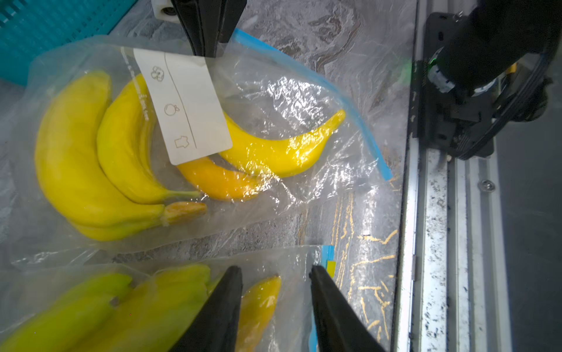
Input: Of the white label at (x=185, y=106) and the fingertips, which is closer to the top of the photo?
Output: The white label at (x=185, y=106) is closer to the top edge than the fingertips.
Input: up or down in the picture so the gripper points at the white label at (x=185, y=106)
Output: Move the hand up.
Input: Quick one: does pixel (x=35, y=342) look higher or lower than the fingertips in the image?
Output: Pixel (x=35, y=342) is lower in the image.
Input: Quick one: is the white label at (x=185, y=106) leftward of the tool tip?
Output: yep
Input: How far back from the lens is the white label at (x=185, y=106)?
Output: 14.1 cm.
